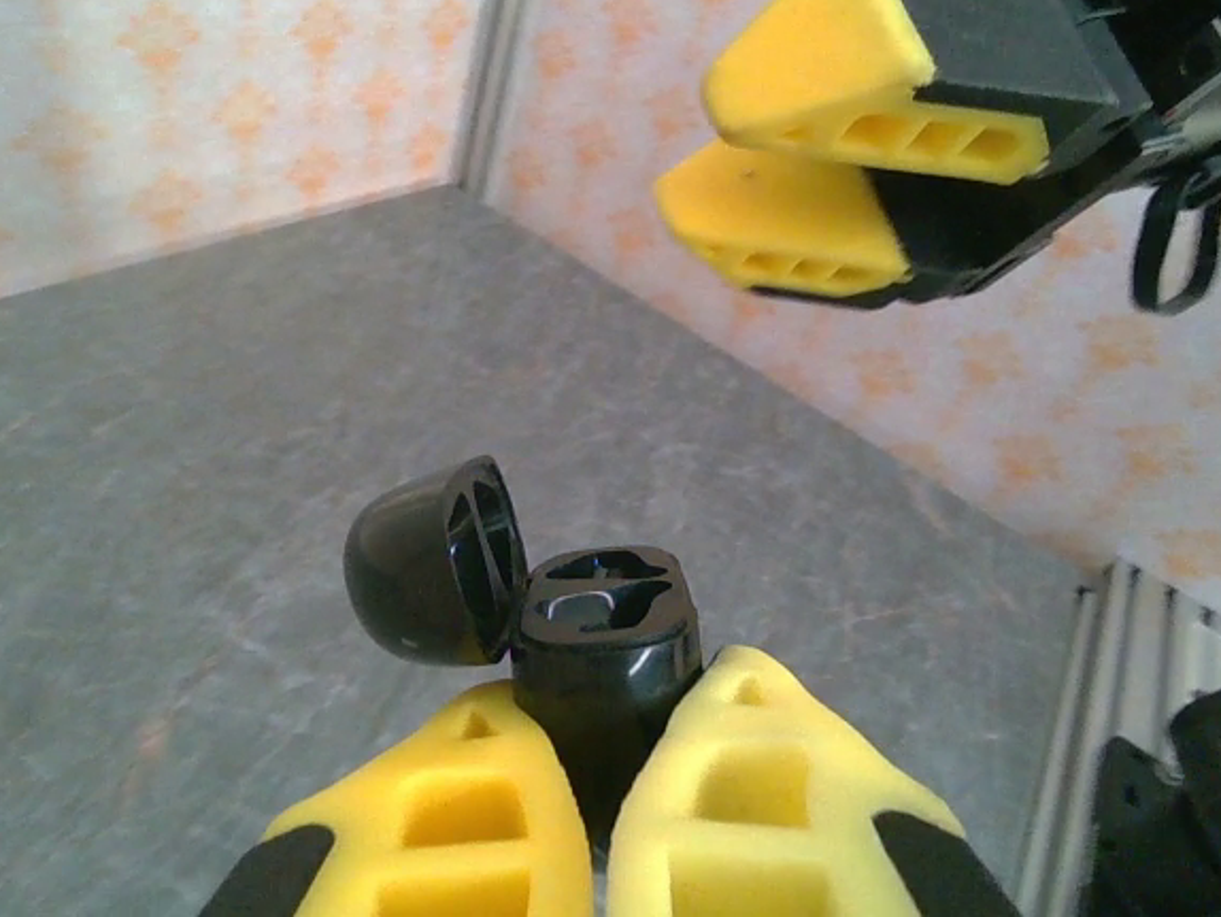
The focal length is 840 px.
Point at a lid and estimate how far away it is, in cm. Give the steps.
Location: (432, 560)
Edge pixels: (408, 483), (469, 665)
Size in the image = sqrt((469 - 408)^2 + (665 - 483)^2) = 192 px
True size ≈ 2.1 cm
Distance from the camera = focal length * true size / size in the image = 840 * 2.1 / 192 = 9.2 cm
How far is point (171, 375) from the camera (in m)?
0.553
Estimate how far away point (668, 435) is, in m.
0.658
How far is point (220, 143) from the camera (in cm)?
66.0
